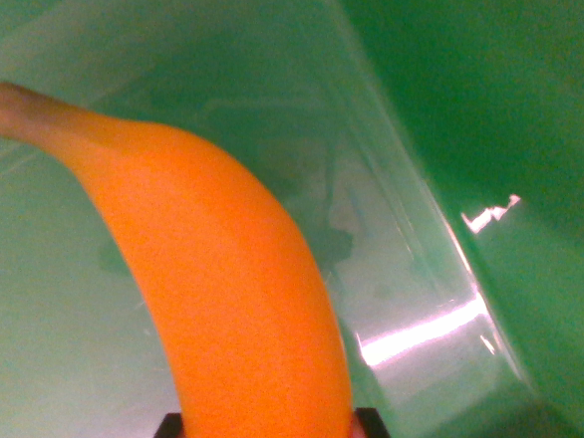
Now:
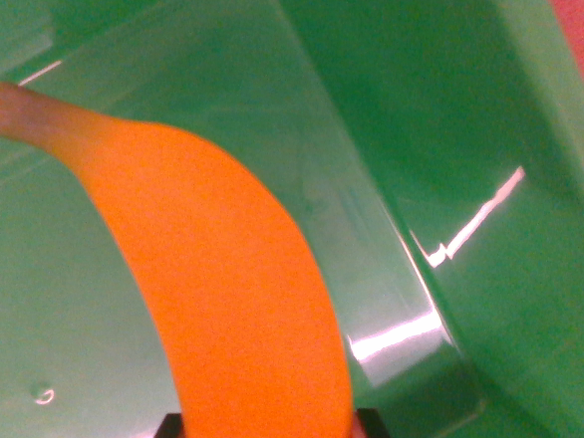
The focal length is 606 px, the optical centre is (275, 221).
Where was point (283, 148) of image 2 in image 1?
[297, 113]
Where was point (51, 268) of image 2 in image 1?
out of view
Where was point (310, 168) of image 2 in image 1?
[334, 141]
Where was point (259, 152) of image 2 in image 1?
[263, 118]
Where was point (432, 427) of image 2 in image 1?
out of view
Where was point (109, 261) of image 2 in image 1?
[53, 271]
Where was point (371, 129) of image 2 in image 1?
[423, 82]
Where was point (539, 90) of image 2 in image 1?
out of view
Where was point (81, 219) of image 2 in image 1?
[12, 212]
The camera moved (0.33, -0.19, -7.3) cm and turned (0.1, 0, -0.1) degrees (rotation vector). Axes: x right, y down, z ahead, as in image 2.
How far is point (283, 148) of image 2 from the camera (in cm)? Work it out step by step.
In image 1: (297, 113)
Lens distortion: small
Without the rotation = (297, 113) rotated by (-0.1, 0, 0.1) degrees = (297, 114)
Parallax in y = 114 − 148 = -34 px
Pixels from centre = 114 − 221 = -107 px
Depth = (focal length × move down − pixels from centre × move ahead) ÷ parallax = (606 × (-0.19) − (-107) × (-7.3)) ÷ (-34) = (-115.14 − 781.1) ÷ (-34) = -896.24 ÷ (-34) = 26.4 cm
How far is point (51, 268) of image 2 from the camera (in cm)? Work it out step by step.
In image 1: out of view, so can't triangulate
Estimated depth ≈ 25.4 cm
